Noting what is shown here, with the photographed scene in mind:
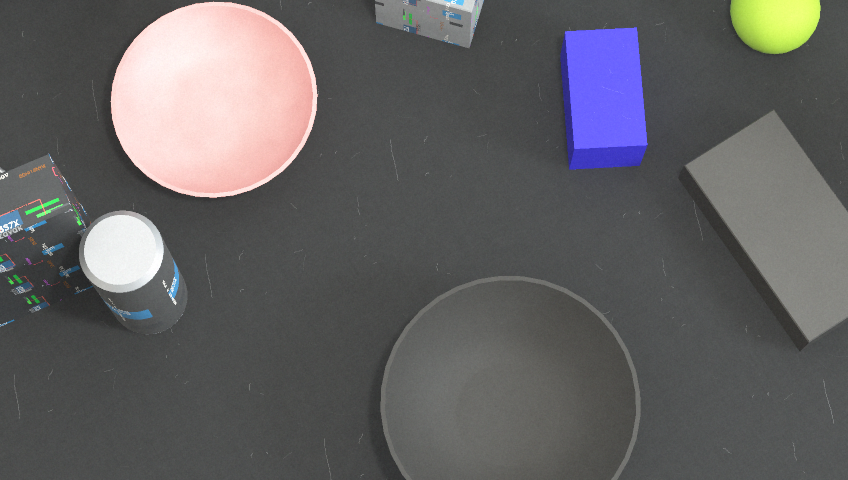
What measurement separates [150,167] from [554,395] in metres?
0.319

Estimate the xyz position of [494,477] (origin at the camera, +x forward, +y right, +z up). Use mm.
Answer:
(1281, 47, -160)

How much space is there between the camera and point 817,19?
1.330 metres

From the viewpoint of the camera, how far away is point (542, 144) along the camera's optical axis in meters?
1.346

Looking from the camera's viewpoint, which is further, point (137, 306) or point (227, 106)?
point (227, 106)

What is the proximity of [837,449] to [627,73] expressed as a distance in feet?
0.961

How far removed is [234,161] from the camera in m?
1.338

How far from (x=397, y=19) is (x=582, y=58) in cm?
13.7

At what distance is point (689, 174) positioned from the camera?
130.9 cm

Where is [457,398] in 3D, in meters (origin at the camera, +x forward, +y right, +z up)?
(1.296, 0.023, -0.108)

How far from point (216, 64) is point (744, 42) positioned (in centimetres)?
37.5

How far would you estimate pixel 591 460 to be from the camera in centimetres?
126.8

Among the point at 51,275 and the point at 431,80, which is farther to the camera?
the point at 431,80

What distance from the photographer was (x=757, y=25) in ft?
4.328

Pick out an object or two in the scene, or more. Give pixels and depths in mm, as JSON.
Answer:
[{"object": "can", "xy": [133, 271], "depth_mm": 1185}, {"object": "block", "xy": [603, 98], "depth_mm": 1304}]

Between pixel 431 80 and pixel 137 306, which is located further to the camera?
pixel 431 80

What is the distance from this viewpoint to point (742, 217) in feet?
4.262

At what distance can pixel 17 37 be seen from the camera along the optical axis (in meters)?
1.367
